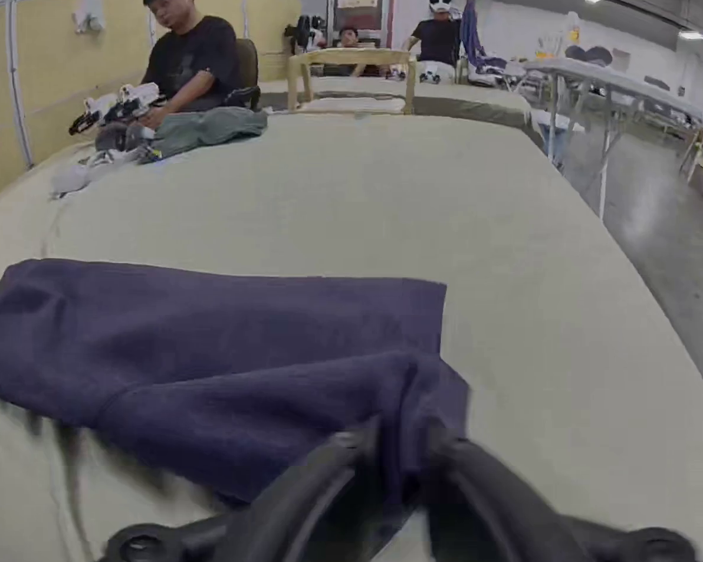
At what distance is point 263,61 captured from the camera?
264.4 cm

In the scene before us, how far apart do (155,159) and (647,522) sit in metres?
0.957

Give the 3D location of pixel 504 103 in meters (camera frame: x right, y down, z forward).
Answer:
(0.778, -0.946, 1.477)

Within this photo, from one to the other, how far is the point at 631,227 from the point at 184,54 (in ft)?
8.148

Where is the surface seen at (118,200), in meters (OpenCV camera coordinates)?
(-0.428, -0.140, 0.511)

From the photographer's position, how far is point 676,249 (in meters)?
1.276

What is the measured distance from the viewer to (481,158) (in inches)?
22.90

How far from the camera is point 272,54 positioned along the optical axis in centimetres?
272.2

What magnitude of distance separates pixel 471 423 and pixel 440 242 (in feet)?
0.681

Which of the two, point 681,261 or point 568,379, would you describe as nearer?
point 568,379

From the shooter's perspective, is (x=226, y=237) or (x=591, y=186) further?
(x=591, y=186)

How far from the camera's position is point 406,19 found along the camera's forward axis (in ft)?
9.858

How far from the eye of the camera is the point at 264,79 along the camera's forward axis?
8.967ft

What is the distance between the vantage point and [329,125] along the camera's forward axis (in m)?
0.816

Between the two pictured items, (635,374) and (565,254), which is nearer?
(635,374)

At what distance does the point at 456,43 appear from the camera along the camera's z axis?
2.419 metres

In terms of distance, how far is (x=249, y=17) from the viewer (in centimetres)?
228.3

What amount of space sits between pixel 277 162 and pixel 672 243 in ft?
6.925

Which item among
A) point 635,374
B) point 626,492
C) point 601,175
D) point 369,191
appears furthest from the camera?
point 601,175

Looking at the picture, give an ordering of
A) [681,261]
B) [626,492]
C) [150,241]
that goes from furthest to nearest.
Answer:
1. [681,261]
2. [150,241]
3. [626,492]

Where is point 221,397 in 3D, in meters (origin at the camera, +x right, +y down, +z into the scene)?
(-0.063, 0.054, 0.147)

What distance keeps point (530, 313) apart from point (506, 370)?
0.068 m

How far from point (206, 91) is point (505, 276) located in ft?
4.586
